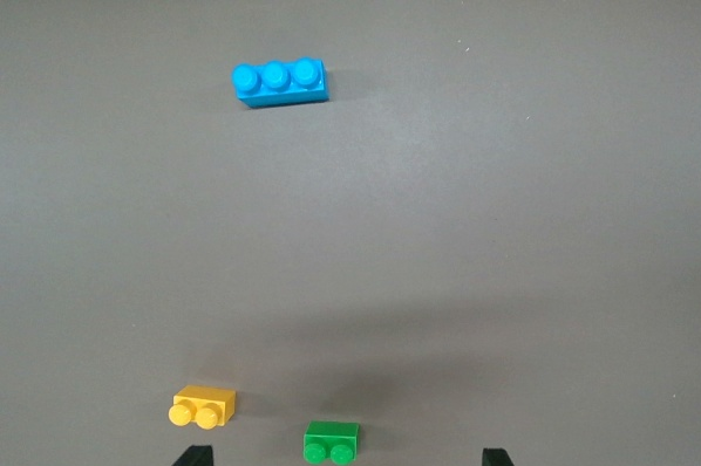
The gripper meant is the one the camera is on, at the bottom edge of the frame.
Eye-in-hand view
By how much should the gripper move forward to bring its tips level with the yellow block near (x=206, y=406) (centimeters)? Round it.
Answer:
36cm.
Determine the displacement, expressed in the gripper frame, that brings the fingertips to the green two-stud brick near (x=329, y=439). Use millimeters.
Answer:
48mm left, 153mm down and 363mm forward.
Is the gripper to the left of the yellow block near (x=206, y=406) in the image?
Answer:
No.
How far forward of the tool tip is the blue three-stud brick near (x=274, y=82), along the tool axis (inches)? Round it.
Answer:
13in.
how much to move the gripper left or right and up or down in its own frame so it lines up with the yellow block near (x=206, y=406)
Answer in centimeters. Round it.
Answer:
19cm left and 11cm down.
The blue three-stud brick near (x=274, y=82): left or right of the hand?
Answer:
Left.
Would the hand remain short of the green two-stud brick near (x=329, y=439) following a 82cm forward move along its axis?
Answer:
No.
